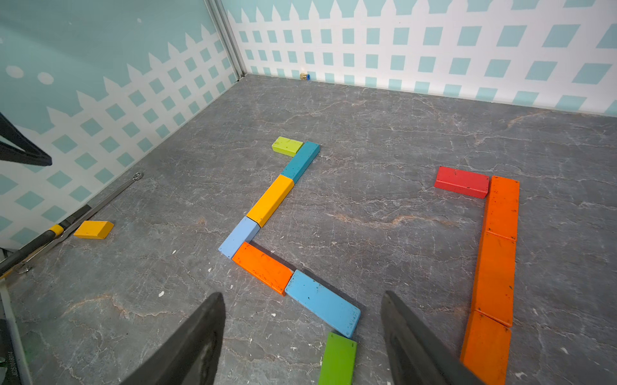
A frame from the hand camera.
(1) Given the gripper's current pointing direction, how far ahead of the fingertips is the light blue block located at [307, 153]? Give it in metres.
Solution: Estimated 0.322 m.
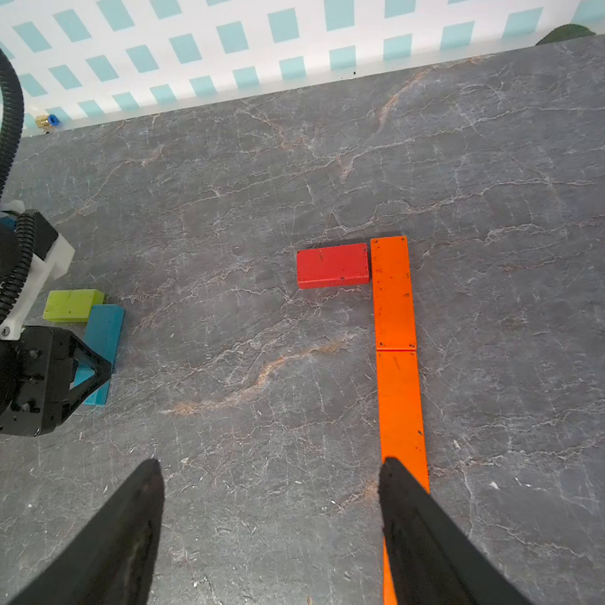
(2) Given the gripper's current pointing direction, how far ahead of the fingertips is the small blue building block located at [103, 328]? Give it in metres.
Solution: Estimated 0.216 m.
